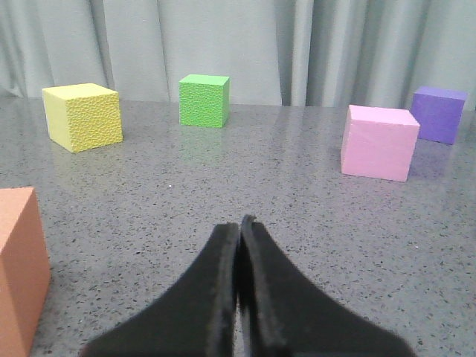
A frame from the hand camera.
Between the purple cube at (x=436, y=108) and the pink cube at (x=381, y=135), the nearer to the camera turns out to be the pink cube.
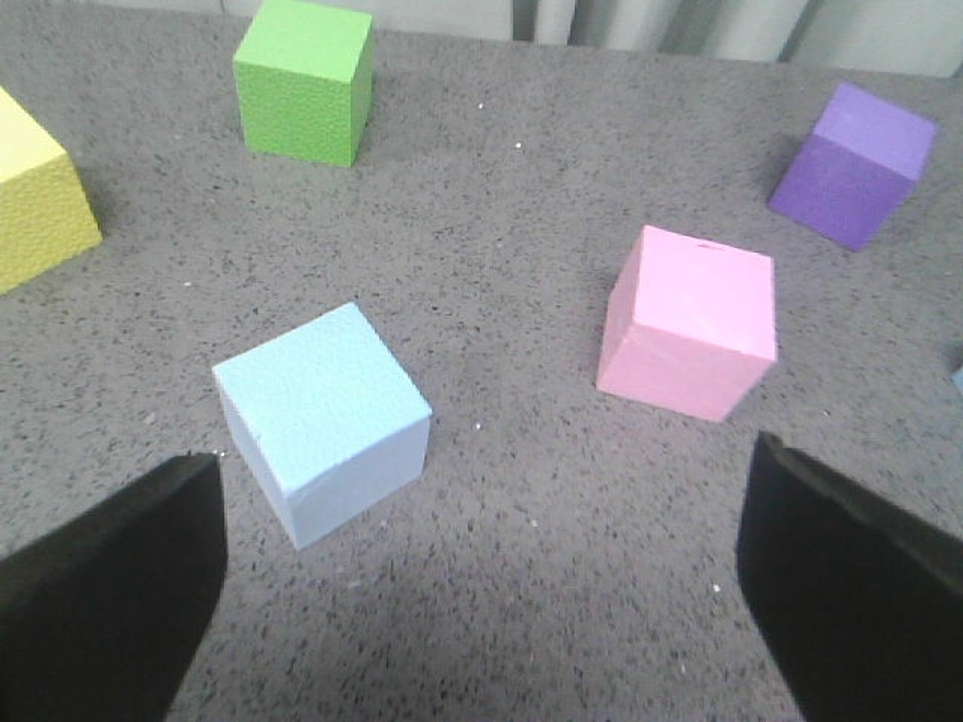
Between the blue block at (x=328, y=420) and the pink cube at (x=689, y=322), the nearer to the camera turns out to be the blue block.
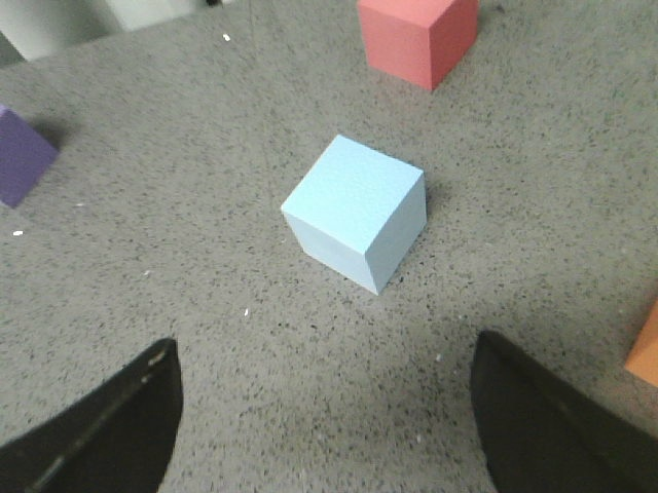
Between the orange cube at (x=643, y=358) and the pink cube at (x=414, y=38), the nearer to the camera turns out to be the orange cube.
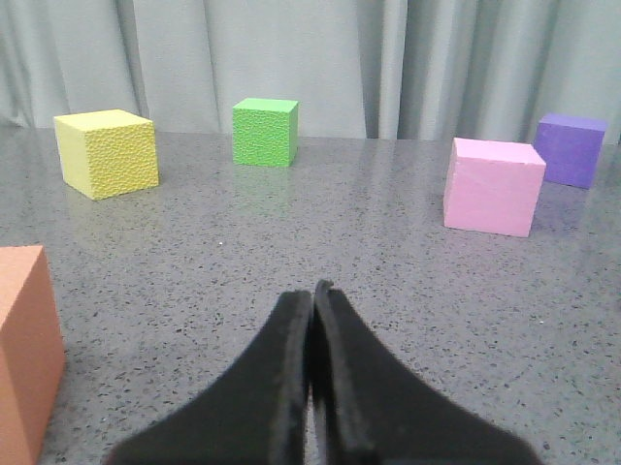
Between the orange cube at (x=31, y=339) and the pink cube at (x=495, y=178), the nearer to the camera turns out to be the orange cube.
